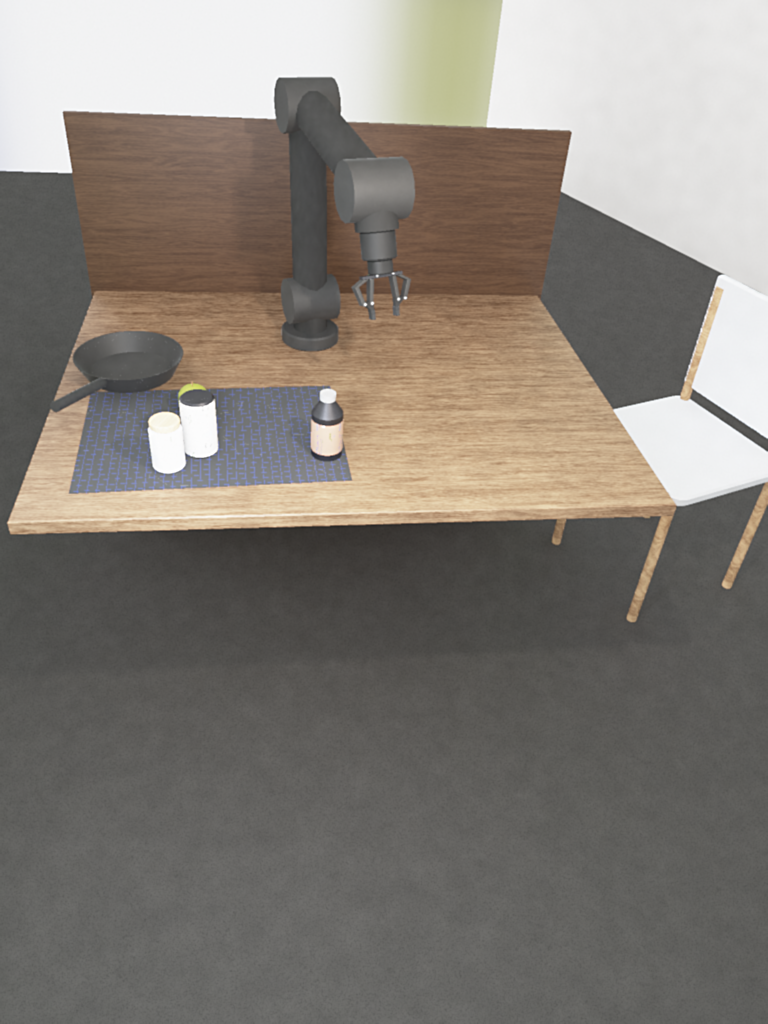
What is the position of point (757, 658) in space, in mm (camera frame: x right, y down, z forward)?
(1056, 414, 2312)

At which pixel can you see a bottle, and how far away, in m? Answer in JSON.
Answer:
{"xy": [327, 428], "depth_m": 1.583}

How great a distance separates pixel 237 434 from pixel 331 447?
0.707ft

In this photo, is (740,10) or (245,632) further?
(740,10)

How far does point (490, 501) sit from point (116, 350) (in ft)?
3.20

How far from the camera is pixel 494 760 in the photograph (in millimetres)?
1986

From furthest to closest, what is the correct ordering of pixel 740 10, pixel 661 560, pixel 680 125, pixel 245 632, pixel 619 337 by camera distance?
pixel 680 125 → pixel 740 10 → pixel 619 337 → pixel 661 560 → pixel 245 632

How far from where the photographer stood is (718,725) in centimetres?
211.4

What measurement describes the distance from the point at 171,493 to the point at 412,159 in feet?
3.76

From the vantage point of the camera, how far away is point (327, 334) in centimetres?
200.6

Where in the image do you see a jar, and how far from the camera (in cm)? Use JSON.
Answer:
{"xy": [166, 442], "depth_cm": 151.7}

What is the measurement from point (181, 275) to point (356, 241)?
18.95 inches

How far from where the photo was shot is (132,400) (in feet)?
5.80

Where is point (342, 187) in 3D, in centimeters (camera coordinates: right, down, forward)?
(-7.5, -58.7, 148.1)

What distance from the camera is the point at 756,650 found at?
233.7 cm

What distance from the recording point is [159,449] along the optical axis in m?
1.53

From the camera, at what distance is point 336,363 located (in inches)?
77.32

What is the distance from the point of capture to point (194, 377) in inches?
73.49

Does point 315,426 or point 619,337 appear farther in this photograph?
point 619,337
